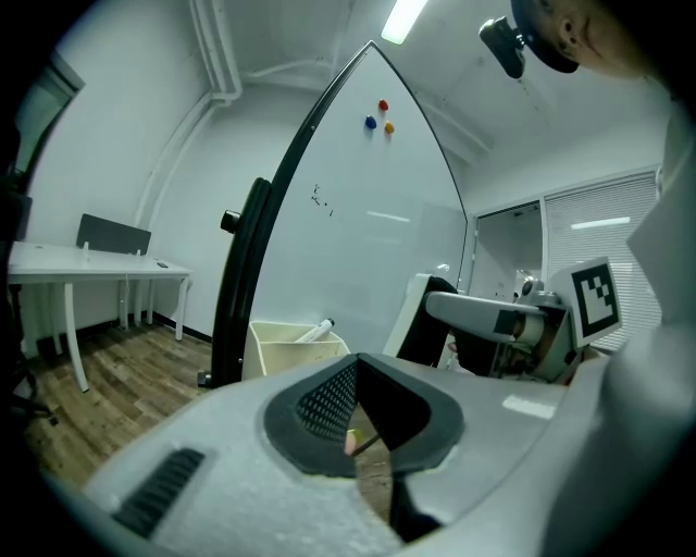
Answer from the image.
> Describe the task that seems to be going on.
Someone seems to be using a gripper near a whiteboard, perhaps to handle the marker in the holder.
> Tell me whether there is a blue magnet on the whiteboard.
Yes, there is.
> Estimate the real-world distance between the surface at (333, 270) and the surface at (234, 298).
15.0 centimetres
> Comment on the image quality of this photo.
It is a fisheye view with strong curved distortion, dark corners and a slightly soft, greenish look.
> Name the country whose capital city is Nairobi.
Kenya
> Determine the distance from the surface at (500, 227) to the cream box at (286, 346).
290.5 centimetres
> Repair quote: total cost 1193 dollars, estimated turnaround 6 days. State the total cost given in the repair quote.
1193 dollars
